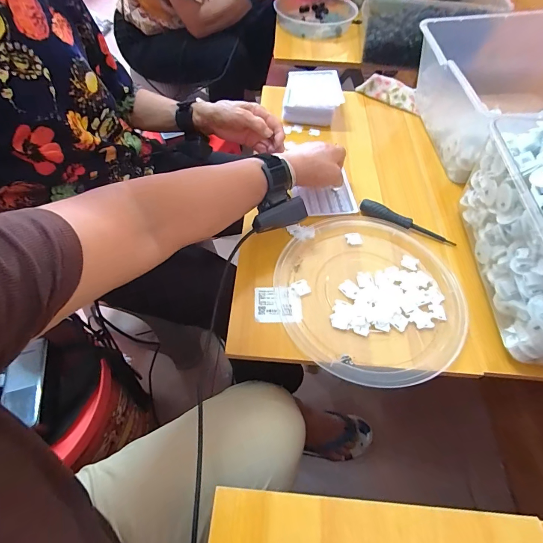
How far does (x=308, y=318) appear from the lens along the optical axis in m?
0.42

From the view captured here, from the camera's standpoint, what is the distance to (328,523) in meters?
0.31

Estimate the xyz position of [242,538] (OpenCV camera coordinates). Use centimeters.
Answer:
(-2.5, 23.5, 30.7)

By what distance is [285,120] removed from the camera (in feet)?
2.08

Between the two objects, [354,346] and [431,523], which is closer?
[431,523]

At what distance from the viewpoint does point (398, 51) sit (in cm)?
77.1

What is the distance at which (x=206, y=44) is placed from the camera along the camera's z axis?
0.99m

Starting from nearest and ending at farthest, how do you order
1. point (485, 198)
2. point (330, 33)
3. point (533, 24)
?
point (485, 198)
point (533, 24)
point (330, 33)

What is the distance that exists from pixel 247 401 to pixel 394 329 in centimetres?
20.7

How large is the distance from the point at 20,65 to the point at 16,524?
424 mm

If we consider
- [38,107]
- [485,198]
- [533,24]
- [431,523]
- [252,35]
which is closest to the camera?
[431,523]

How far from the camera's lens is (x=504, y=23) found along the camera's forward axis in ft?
1.95

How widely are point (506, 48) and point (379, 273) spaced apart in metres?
0.56

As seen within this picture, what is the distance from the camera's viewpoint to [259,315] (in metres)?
0.42

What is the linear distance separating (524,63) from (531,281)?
0.54m

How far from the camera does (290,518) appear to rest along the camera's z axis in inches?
12.40

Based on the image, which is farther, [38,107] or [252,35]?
[252,35]

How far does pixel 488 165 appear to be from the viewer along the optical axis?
0.44 meters

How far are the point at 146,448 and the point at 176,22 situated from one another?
1.10m

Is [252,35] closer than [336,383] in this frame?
No

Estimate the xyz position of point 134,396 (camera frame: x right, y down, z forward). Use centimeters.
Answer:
(-26.0, 23.6, 64.2)

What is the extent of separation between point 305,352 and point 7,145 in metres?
0.42

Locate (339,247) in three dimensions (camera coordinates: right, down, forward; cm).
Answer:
(9.6, -3.5, 47.7)
